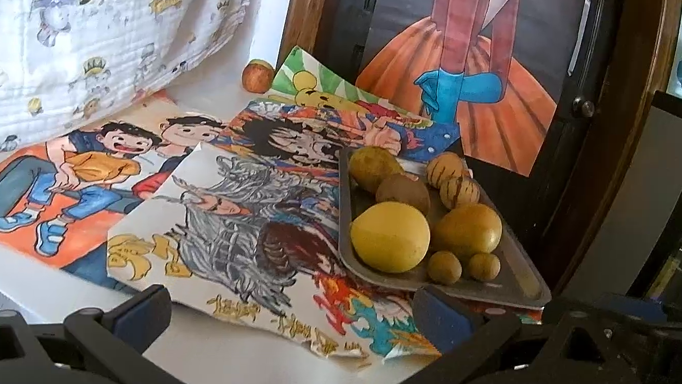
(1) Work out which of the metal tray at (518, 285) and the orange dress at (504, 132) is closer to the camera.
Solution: The metal tray.
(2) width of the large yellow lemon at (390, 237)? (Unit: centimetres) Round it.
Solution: 6 centimetres.
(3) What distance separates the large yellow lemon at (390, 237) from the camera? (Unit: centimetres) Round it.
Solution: 28 centimetres.
